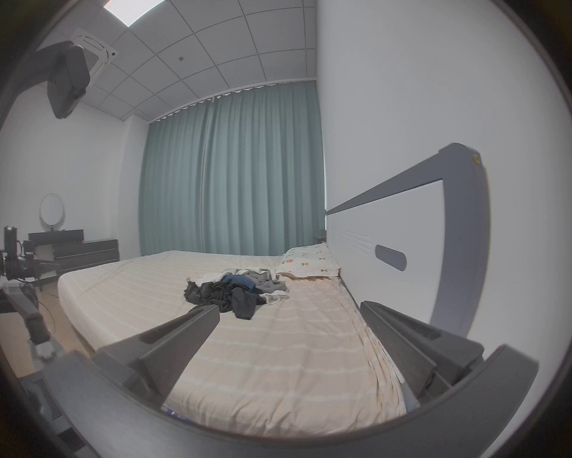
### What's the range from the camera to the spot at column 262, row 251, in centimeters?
198.0 centimeters

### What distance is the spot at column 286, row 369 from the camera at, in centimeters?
29.6 centimeters

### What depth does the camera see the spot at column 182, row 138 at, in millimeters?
2063 millimeters

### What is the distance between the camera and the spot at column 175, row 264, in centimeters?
117.3 centimeters

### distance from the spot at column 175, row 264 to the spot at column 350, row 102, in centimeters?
165.9 centimeters

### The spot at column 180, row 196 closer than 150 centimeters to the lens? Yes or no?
no

